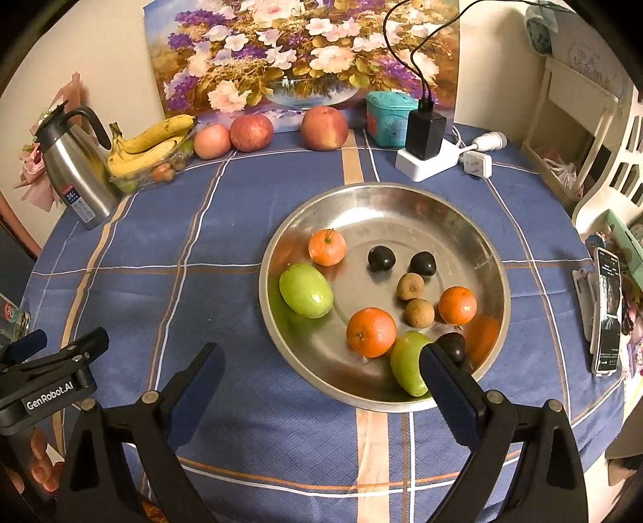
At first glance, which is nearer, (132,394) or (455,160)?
(132,394)

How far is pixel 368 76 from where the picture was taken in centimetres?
32.5

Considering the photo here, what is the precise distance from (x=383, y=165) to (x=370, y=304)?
0.226 meters

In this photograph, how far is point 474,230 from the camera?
22.4cm

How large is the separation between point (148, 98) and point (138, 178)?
211mm

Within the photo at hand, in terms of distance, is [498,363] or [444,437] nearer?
[444,437]

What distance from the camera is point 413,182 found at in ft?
1.033

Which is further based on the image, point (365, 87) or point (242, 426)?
point (365, 87)

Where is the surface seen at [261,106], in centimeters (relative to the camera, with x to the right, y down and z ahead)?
(-11.2, -31.8, 37.4)

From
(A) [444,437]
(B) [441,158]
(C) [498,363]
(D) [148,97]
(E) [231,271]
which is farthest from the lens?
(D) [148,97]

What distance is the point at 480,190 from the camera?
0.991 ft

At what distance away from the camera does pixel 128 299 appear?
244mm

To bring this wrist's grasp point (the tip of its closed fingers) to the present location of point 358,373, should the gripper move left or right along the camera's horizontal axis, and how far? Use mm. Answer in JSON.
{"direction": "right", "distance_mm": 30}

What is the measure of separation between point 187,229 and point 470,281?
0.349m

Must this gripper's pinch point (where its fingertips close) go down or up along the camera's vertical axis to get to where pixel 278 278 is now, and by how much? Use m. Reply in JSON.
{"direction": "up", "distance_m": 0.034}

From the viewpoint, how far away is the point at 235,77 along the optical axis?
323 mm

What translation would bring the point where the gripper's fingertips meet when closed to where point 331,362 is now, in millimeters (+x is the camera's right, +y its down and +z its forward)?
(8, 35, 65)

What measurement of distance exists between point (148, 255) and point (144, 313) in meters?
0.091

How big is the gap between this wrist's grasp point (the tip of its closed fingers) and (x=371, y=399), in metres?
0.064

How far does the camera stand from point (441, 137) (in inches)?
10.71

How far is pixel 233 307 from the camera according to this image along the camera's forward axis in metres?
0.231

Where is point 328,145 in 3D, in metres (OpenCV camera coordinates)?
(0.012, -0.203, 0.342)

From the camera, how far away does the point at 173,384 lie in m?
0.070

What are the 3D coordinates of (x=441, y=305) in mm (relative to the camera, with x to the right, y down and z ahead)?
(107, 26, 199)

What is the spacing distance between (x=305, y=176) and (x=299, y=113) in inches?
7.02

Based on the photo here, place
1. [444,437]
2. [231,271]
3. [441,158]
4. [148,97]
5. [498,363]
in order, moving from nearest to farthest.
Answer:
[444,437] < [498,363] < [231,271] < [441,158] < [148,97]

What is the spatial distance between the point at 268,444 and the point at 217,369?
4.53 inches
